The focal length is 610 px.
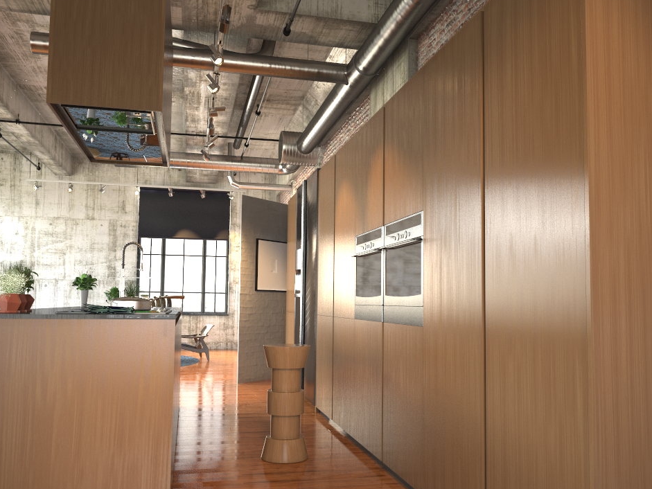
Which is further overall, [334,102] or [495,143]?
[334,102]

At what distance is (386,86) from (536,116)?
5.12 m

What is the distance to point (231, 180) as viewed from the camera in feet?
48.5

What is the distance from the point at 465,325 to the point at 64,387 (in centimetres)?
232

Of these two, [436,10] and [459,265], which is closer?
[459,265]

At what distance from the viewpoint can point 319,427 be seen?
6.59 m

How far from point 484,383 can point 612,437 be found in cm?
94

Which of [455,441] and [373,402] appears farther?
[373,402]

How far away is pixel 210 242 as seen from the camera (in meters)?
17.5

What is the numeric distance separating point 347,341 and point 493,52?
3486 millimetres

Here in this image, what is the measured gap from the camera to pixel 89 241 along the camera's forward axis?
54.7 feet

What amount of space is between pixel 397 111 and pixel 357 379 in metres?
2.46

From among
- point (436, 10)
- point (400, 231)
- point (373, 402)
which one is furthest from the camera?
point (436, 10)

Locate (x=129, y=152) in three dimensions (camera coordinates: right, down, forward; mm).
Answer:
(-1570, -737, 4943)

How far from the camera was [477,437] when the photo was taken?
10.8 ft

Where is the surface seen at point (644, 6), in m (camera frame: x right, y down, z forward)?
(1.34, -1.00, 2.60)

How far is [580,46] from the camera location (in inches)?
100

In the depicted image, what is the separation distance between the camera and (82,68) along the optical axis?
374 cm

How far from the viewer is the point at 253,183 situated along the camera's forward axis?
587 inches

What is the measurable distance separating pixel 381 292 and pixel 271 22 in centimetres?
398

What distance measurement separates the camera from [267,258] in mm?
10715

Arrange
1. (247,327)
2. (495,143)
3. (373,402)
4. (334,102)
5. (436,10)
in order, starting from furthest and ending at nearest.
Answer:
(247,327), (334,102), (436,10), (373,402), (495,143)

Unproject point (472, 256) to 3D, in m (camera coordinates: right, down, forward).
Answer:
(0.83, 0.07, 3.45)
